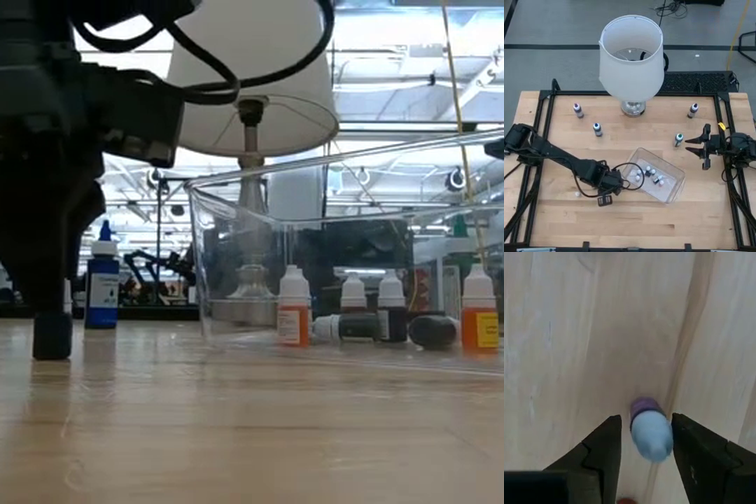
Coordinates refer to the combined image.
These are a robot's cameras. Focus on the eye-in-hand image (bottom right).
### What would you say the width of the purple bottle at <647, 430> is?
0.7 inches

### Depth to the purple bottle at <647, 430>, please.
3.7 inches

